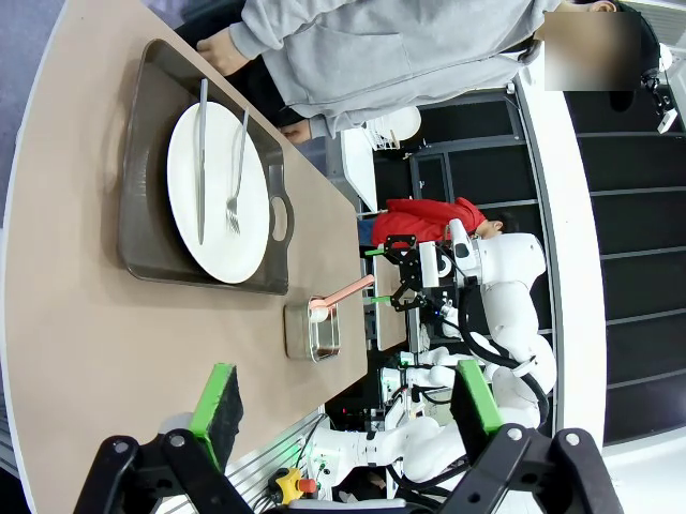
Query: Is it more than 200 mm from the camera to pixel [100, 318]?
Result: yep
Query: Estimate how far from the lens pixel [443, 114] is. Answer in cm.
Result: 461.4 cm
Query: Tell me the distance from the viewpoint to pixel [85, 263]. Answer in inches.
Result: 12.1 in
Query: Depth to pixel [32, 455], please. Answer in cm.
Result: 21.2 cm
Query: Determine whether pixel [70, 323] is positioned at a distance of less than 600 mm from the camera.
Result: yep
